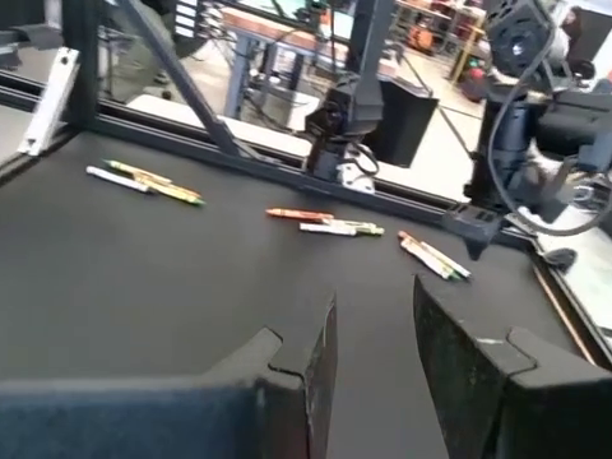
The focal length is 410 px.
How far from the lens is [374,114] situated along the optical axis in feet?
1.985

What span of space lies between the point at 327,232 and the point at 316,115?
0.593ft

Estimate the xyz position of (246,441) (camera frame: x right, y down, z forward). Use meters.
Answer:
(-0.005, 0.019, 0.037)

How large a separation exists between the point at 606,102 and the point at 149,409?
465mm

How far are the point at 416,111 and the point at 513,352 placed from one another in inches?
103.18

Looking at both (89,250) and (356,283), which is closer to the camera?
(89,250)

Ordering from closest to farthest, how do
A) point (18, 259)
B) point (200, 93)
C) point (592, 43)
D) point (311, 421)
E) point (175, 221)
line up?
point (311, 421), point (18, 259), point (175, 221), point (200, 93), point (592, 43)

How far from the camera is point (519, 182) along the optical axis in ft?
1.474

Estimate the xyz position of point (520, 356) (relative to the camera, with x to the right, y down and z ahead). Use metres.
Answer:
(0.034, 0.020, 0.064)

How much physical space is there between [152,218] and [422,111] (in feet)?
7.643

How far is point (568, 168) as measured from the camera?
0.418 meters

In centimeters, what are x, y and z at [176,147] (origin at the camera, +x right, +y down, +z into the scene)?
(-19.2, -12.3, 62.8)

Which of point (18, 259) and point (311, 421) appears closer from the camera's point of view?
point (311, 421)

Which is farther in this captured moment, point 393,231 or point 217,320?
point 393,231

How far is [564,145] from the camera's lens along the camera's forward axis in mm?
393

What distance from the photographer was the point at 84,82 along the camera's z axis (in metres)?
0.586

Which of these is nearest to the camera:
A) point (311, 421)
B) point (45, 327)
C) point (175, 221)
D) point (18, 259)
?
point (311, 421)

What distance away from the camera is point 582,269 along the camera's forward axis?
239.2 cm

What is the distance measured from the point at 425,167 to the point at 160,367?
256.6 cm

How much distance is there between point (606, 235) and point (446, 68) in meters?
2.203

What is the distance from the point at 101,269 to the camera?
1.338 ft

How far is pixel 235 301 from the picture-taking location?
417mm

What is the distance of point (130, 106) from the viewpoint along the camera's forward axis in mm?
697
